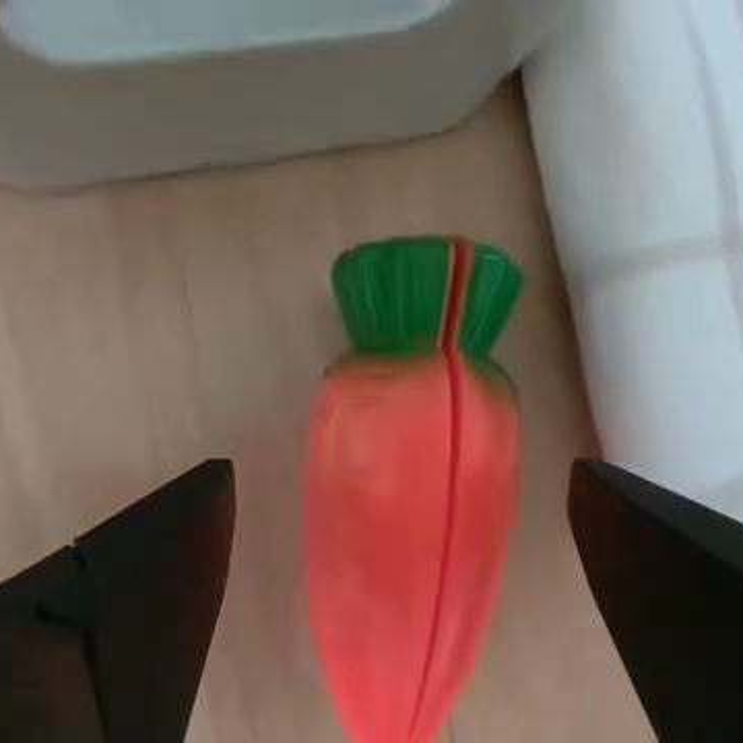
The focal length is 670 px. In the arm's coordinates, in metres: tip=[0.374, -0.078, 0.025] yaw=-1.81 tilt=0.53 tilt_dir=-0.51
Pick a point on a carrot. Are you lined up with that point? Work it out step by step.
Carrot: at (415, 519)
Spot straight below the gripper: (409, 495)
Gap right in the picture ≈ -0.001 m
Gap up in the picture ≈ -0.003 m
Picture right, in the arm's axes = (cos(yaw), sin(yaw)) = (cos(-1.81), sin(-1.81)) = (-0.237, -0.972)
Picture up, in the arm's axes = (-sin(yaw), cos(yaw)) = (0.972, -0.237)
Move = gap right × picture right + gap up × picture up = -0.001 × (-0.237, -0.972) + (-0.003) × (0.972, -0.237) = (-0.003, 0.002) m
New position = tip + move = (0.374, -0.078) + (-0.003, 0.002) = (0.371, -0.076) m
Length of the move = √((-0.003)² + 0.002²) = 0.004 m
Lined up (within 0.02 m)? 0.004 < 0.02, so yes
